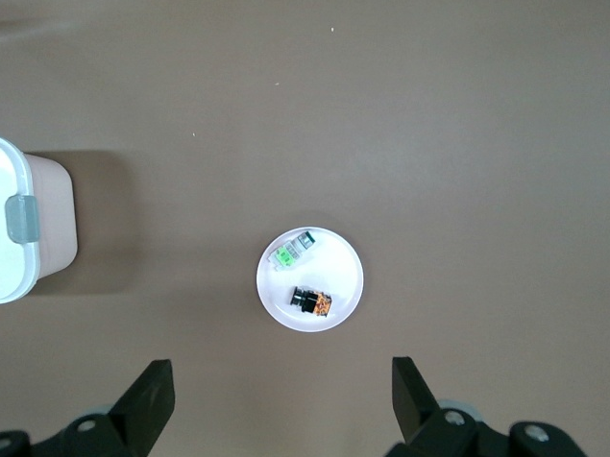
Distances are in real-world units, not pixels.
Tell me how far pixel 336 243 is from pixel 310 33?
14.11 inches

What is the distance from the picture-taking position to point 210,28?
0.628m

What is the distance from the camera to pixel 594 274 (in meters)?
0.642

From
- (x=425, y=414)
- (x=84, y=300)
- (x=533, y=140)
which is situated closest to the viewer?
(x=425, y=414)

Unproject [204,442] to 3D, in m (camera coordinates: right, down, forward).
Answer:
(-0.190, 0.404, 0.695)

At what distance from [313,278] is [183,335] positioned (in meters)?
0.262

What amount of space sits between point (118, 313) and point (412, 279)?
1.758 ft

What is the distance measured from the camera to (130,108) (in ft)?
2.116

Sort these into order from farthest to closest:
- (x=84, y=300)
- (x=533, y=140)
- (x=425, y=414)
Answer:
(x=84, y=300)
(x=533, y=140)
(x=425, y=414)

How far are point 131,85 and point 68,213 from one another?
244mm

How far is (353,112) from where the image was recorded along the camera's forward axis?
2.075 ft

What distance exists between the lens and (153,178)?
2.146 ft

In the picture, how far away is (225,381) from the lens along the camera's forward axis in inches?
26.89

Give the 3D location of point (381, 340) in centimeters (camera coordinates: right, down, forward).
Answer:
(13.8, 20.1, 66.6)

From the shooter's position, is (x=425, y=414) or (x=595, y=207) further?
(x=595, y=207)

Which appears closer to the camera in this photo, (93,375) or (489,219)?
(489,219)

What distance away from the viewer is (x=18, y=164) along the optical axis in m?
0.507

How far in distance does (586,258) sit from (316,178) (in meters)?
0.492

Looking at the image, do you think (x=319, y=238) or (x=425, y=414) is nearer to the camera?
(x=425, y=414)

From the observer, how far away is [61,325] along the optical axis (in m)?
0.684

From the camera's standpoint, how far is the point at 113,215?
662 millimetres

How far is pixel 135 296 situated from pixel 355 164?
46.0 cm

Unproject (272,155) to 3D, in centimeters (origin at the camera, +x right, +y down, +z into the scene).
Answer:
(-5.6, -12.7, 64.4)
